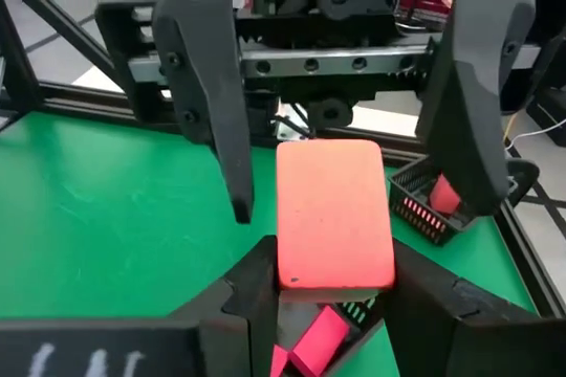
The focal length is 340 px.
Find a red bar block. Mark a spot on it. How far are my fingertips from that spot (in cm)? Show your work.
Where the fingertips would meet: pixel (326, 247), depth: about 10.9 cm
Red bar block: pixel (310, 355), depth: about 28.4 cm
Ahead = object depth - fingertip depth = 28.4 - 10.9 = 17.5 cm
Right of the fingertips: about 0.4 cm
Down from the fingertips: about 12.1 cm
Total distance = sqrt(ahead^2 + right^2 + down^2) = sqrt(17.5^2 + 0.4^2 + 12.1^2) = 21.3 cm
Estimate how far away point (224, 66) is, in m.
0.10
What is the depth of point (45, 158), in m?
0.45
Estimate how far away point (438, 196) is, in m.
0.45
